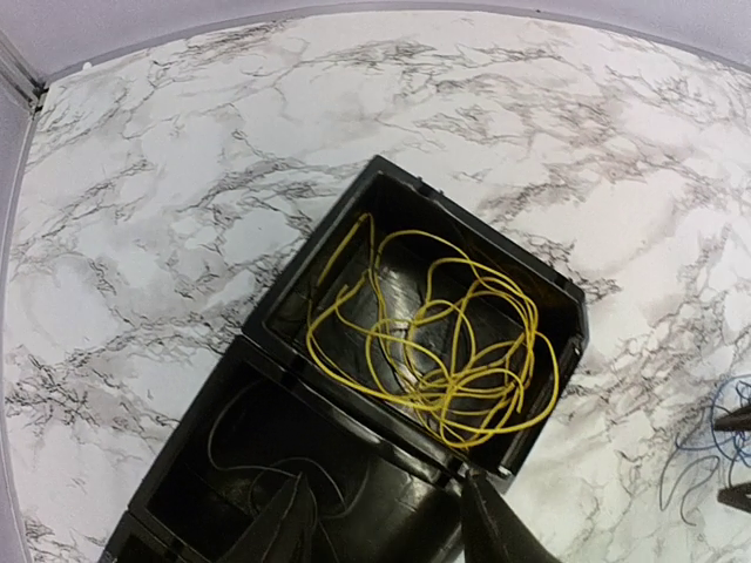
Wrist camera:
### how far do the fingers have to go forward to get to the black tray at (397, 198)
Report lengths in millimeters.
155 mm

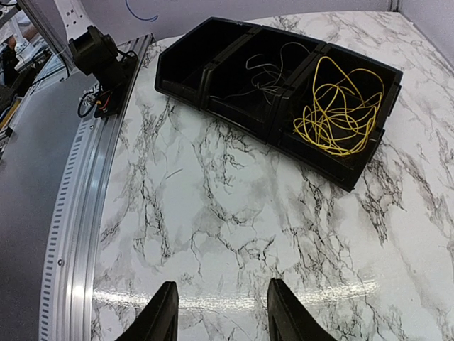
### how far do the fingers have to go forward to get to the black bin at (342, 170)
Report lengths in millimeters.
160 mm

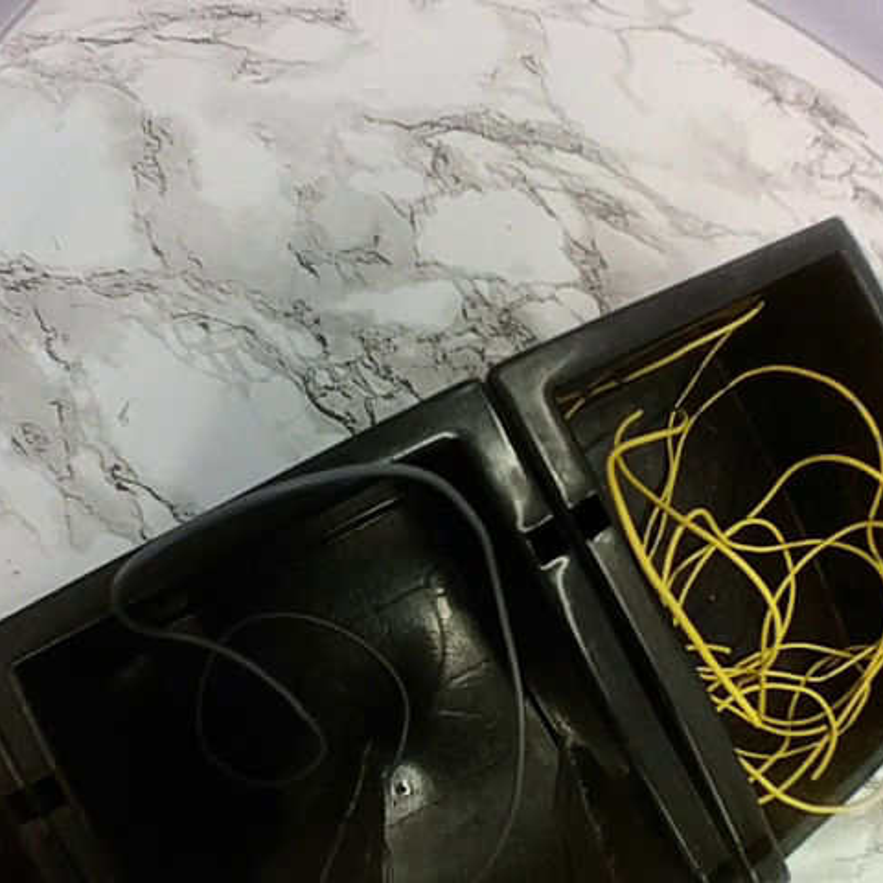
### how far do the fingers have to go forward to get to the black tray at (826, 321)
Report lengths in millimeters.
96 mm

